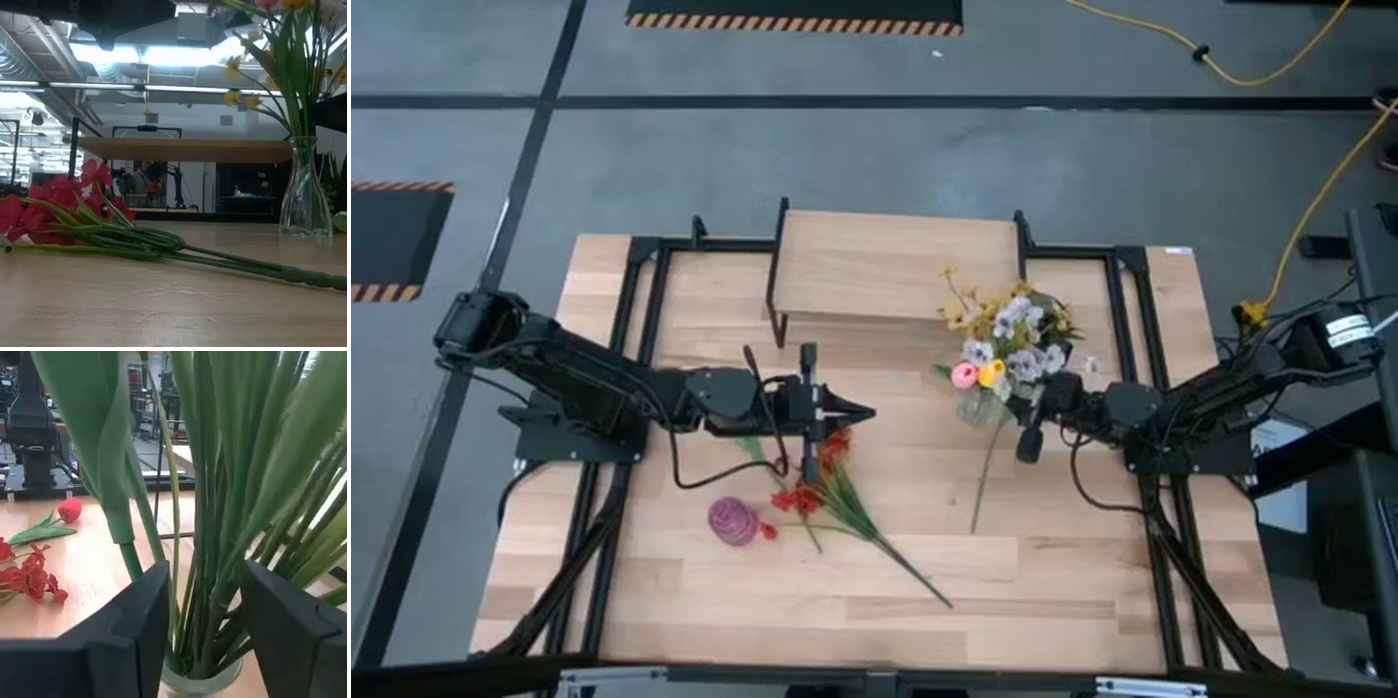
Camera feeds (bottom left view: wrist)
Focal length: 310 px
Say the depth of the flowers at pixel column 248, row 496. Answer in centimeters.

10.5 cm.

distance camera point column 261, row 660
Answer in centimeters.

8.9 cm.

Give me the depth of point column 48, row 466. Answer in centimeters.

61.5 cm.

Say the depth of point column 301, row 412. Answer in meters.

0.083 m.

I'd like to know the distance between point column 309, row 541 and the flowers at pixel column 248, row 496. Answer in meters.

0.030 m.

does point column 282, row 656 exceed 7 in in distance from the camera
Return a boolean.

False

